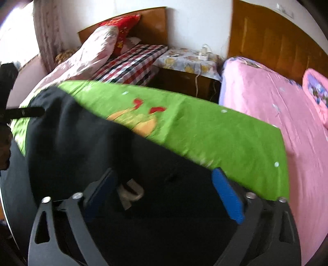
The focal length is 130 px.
- sensor-to-pixel (x=149, y=154) distance: 0.16 meters
- sensor-to-checked mattress at (x=131, y=63) distance: 0.85 meters
- sensor-to-pants at (x=71, y=143) distance: 0.18 meters
- sensor-to-small grey fitting at (x=129, y=195) distance: 0.12 meters
